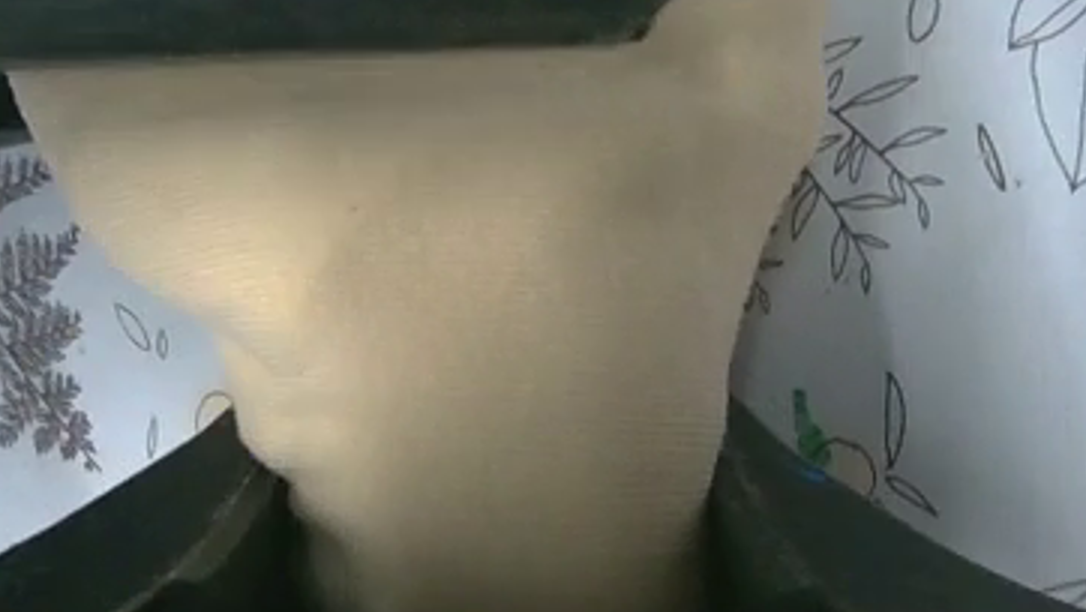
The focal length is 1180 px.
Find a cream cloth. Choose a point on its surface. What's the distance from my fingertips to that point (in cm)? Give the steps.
Where the fingertips would meet: at (502, 372), depth ≈ 14.9 cm
Cream cloth: at (466, 271), depth ≈ 8.9 cm
Ahead = object depth − fingertip depth = 8.9 − 14.9 = -6.0 cm
Right of the fingertips ≈ -0.2 cm
Down from the fingertips ≈ -1.5 cm
Distance = √(ahead² + right² + down²) = √((-6.0)² + (-0.2)² + (-1.5)²) = 6.2 cm
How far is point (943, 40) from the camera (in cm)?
13.7
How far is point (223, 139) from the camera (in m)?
0.089
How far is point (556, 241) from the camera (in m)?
0.089
